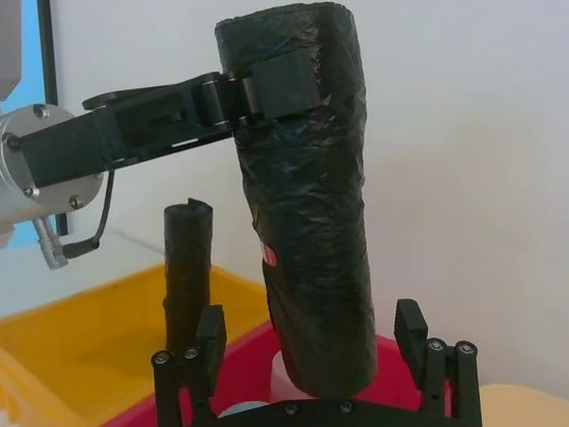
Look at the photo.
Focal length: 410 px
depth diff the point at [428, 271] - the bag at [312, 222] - 27 cm
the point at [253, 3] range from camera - 48 cm
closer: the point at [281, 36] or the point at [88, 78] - the point at [281, 36]
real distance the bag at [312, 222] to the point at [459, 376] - 7 cm
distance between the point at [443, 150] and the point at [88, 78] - 63 cm
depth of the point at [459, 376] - 13 cm
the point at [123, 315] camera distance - 45 cm
